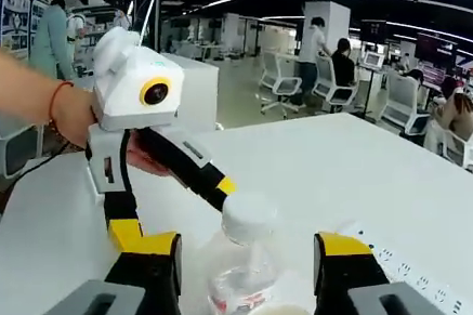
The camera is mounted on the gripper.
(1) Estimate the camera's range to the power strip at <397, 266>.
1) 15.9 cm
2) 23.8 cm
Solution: 2
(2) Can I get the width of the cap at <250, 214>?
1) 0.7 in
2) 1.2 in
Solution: 2
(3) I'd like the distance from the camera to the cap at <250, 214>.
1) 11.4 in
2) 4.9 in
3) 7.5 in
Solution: 2
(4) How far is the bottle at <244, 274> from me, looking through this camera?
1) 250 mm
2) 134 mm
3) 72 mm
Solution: 2
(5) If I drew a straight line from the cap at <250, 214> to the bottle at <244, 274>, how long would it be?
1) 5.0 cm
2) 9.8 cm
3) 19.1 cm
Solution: 1
